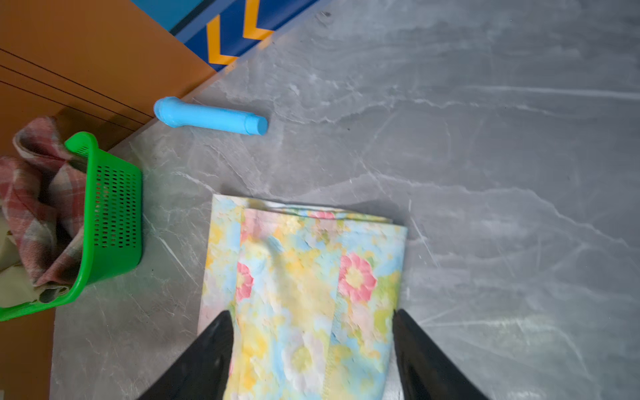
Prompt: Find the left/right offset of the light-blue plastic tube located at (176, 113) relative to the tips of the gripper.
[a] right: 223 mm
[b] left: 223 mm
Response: b

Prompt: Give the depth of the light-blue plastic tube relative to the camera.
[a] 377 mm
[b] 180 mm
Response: a

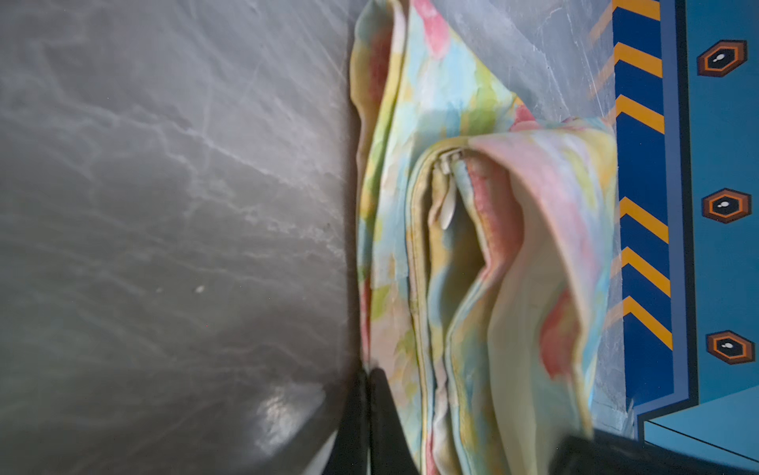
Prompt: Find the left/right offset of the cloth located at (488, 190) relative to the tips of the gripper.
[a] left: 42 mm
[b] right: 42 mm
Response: b

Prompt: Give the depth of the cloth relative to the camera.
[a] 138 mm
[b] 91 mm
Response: b

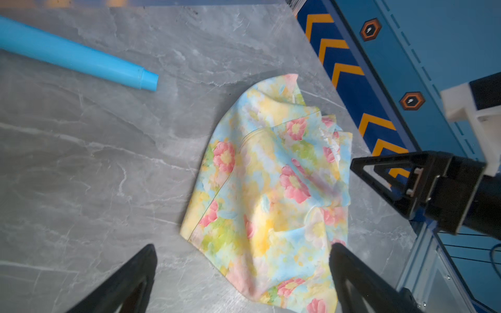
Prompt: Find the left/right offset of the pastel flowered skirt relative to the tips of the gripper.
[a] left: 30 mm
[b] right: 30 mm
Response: b

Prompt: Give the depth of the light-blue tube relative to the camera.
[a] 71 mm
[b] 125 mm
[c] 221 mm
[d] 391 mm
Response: c

